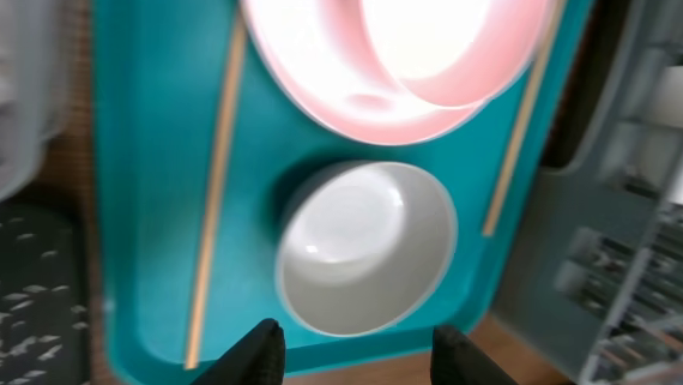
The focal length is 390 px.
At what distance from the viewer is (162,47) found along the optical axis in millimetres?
202

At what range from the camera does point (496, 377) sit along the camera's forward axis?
64 millimetres

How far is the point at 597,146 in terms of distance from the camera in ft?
0.965

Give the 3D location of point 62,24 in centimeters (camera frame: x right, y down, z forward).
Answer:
(-12.2, -7.4, 17.7)

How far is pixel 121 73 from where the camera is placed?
0.633 feet

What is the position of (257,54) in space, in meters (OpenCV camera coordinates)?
(-0.047, -0.077, 0.220)

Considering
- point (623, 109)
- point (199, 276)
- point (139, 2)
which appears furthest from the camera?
point (623, 109)

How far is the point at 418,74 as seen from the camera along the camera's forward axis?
0.815ft

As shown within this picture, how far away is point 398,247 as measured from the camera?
0.292 m

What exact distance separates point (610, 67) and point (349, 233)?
0.236 m

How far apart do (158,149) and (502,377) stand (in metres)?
0.207

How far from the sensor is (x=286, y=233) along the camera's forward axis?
0.223 metres

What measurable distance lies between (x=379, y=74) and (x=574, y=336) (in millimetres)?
263

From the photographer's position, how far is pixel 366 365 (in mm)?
341

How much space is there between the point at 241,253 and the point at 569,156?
271 mm

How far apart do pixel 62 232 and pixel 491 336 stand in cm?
38.1

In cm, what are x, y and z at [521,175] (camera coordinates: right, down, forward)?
(15.0, -1.4, 31.6)

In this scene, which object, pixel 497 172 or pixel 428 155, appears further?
pixel 497 172

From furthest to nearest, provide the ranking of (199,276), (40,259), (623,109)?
(623,109), (199,276), (40,259)

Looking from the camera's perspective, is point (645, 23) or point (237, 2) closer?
point (237, 2)

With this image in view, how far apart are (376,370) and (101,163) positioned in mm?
277

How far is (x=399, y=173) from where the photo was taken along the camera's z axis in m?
0.251

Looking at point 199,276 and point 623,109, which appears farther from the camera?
point 623,109
